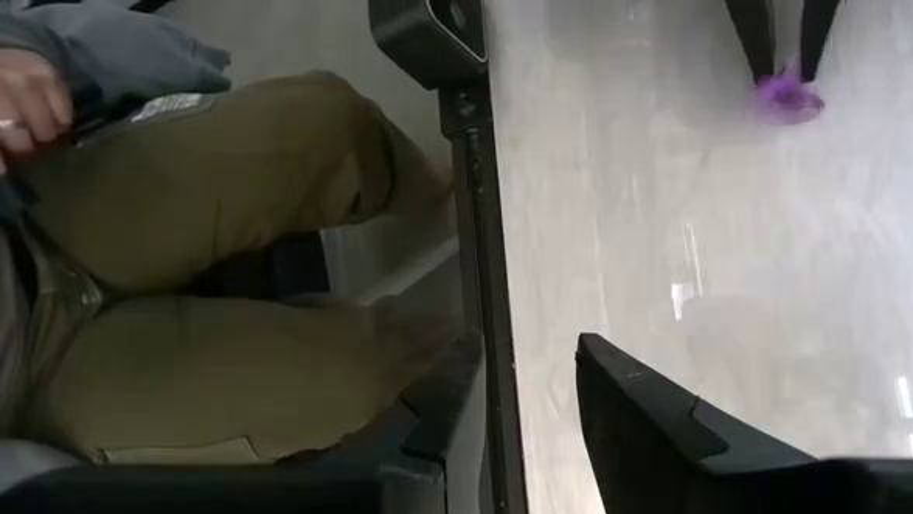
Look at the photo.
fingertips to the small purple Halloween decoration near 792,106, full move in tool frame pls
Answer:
Right: 8.9 centimeters / up: 5.0 centimeters / forward: 8.0 centimeters
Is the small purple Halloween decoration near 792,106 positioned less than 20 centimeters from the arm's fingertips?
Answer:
Yes
